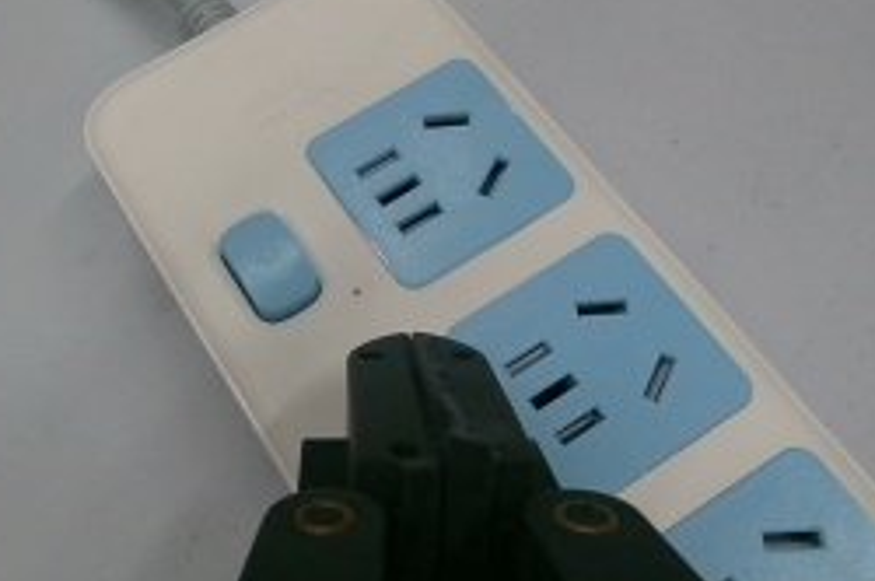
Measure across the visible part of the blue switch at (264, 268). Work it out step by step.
True size ~ 1.1 cm
Edges: (240, 285), (299, 246)
Size in pixels = sqrt((299 - 240)**2 + (285 - 246)**2) = 71 px
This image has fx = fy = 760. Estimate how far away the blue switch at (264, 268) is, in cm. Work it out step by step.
Distance = focal length * true size / size in pixels = 760 * 1.1 / 71 = 11.8 cm
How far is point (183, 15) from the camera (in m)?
0.160
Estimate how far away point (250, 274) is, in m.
0.122
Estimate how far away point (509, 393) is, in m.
0.115
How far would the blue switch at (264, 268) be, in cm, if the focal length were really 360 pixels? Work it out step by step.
Distance = focal length * true size / size in pixels = 360 * 1.1 / 71 = 5.6 cm
